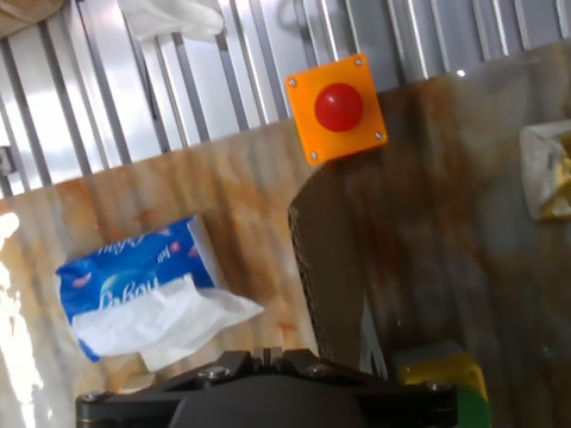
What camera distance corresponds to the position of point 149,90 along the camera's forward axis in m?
0.52

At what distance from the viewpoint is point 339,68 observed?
0.45m

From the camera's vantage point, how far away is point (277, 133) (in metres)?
0.52

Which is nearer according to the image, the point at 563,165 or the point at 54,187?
the point at 563,165

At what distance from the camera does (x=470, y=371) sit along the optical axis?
1.595 ft

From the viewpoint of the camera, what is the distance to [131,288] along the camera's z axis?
1.579ft

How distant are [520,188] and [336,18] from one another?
24.4 cm

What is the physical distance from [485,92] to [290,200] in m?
0.21

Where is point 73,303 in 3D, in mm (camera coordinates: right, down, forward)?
(-194, 82, 491)

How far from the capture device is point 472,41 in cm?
51.6

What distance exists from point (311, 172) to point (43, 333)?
12.32 inches

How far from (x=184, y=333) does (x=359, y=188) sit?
8.60 inches

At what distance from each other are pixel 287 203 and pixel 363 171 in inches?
3.20

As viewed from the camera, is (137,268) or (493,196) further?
(493,196)

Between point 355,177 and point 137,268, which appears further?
point 355,177

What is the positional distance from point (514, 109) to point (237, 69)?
270 millimetres

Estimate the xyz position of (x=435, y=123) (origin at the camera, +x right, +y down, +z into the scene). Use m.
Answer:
(0.146, -0.088, 0.524)

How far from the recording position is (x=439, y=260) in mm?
542

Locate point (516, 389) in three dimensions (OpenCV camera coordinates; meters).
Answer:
(0.239, 0.181, 0.563)

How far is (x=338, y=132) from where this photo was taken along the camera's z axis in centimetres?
45.5

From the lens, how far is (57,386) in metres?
0.55
